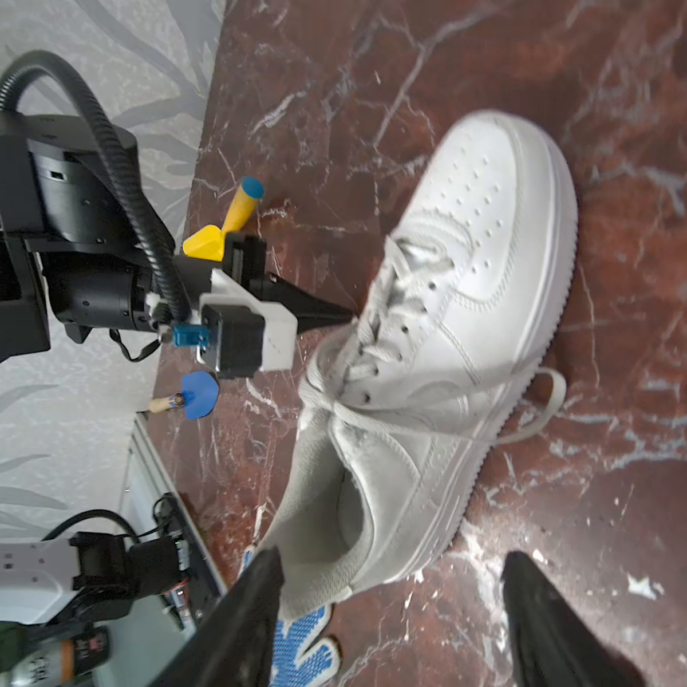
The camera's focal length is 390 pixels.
Compute the x-y correction (tool frame, no approach) needed to point the gripper at the blue-dotted glove near <306, 659>. (Unit: inches) No need to be exact. Reply in plain English. The gripper is lined up with the blue-dotted glove near <306, 659> once it moves 3 inches left and 12 inches down.
2 inches forward along the gripper axis — would that still leave it short of the shoe near <417, 380>? Return a boolean. true
Follow the gripper's pointing line: does it get within 2 inches of the shoe near <417, 380>? Return a boolean. true
Compute the depth of the blue-dotted glove near <306, 659> in camera coordinates. (Unit: inches) No need to be exact. Reply in plain English. In camera coordinates, the blue-dotted glove near <306, 659> has a depth of 14 inches.
